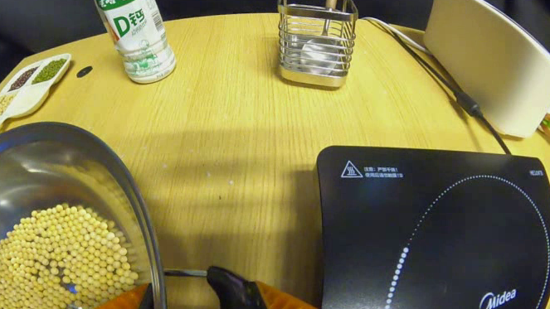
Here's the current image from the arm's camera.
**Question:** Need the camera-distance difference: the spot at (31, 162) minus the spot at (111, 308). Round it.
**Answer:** 0.06 metres

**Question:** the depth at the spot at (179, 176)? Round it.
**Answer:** 0.22 metres

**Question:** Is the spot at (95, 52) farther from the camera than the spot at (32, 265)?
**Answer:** yes

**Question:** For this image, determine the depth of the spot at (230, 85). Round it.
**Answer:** 0.30 metres

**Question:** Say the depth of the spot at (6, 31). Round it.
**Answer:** 0.32 metres

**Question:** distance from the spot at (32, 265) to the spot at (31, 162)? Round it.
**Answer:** 0.10 metres

